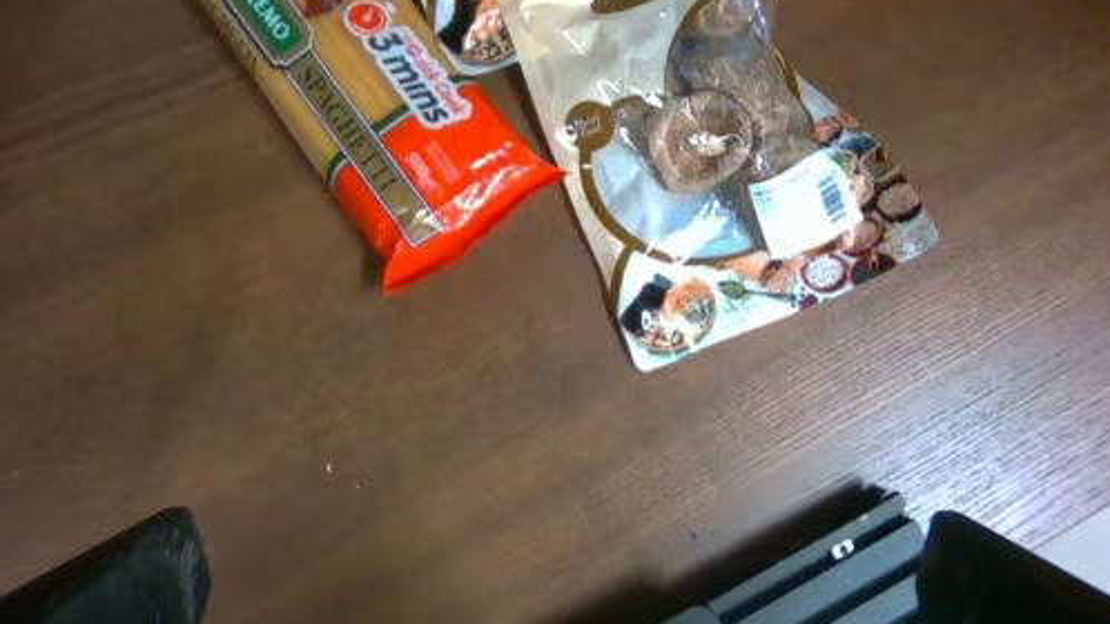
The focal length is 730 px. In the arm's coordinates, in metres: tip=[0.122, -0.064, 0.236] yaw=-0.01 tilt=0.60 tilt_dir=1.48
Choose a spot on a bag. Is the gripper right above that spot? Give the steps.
Bag: at (745, 203)
Spot straight below the gripper: (536, 446)
Offset right in the image ≈ 0.099 m
Offset up in the image ≈ 0.116 m
Image right, in the arm's axes = (cos(yaw), sin(yaw)) = (cos(-0.01), sin(-0.01)) = (1.000, -0.010)
Image up, in the arm's axes = (-sin(yaw), cos(yaw)) = (0.010, 1.000)
Move = offset right × image right + offset up × image up = 0.099 × (1.000, -0.010) + 0.116 × (0.010, 1.000) = (0.100, 0.115) m
Target = tip + move = (0.122, -0.064) + (0.100, 0.115) = (0.222, 0.051) m
Length of the move = √(0.100² + 0.115²) = 0.152 m
Lined up (within 0.02 m)? 0.152 ≥ 0.02, so no
